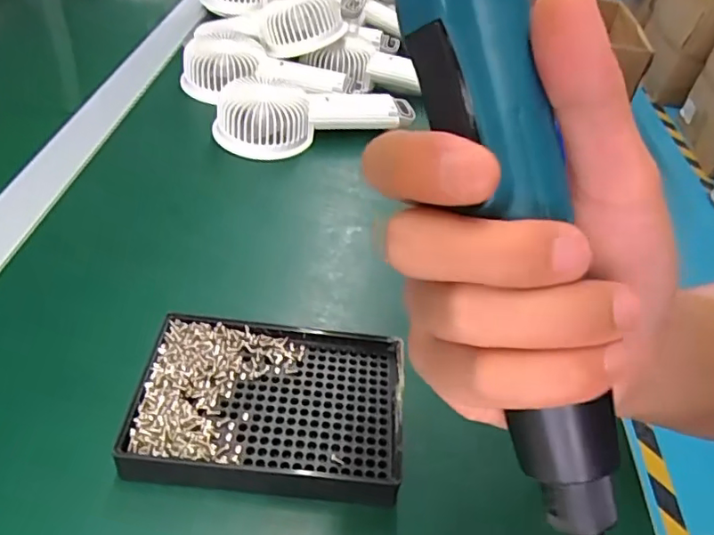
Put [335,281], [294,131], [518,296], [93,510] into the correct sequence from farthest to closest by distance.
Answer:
[294,131], [335,281], [93,510], [518,296]

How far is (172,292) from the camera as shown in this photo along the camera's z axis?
364mm

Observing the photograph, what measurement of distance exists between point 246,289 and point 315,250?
63 millimetres

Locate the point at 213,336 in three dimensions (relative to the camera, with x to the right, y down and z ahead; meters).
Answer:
(-0.082, 0.039, 0.313)

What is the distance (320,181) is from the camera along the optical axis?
45.8 cm

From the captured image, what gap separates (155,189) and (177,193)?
0.058 ft

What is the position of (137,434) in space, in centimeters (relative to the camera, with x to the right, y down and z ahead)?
(-10.7, 8.1, 26.7)

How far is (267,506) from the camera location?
27.0cm

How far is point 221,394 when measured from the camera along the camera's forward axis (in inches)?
11.51

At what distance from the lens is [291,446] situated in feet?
0.913

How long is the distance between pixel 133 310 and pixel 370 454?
0.180m

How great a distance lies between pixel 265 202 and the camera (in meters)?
0.436

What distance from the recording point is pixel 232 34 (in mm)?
543

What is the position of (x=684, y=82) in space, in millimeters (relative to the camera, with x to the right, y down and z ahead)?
(1255, -711, 2105)

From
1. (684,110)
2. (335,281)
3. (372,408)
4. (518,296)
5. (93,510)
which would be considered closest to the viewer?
(518,296)

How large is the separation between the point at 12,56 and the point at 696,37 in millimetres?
2111

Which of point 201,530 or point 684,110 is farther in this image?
point 684,110

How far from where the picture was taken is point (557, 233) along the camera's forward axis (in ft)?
0.468

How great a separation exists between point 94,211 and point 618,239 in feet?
1.187

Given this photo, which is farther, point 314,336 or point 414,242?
point 314,336

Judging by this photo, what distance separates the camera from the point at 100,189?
0.419 m

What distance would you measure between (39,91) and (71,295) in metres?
1.232
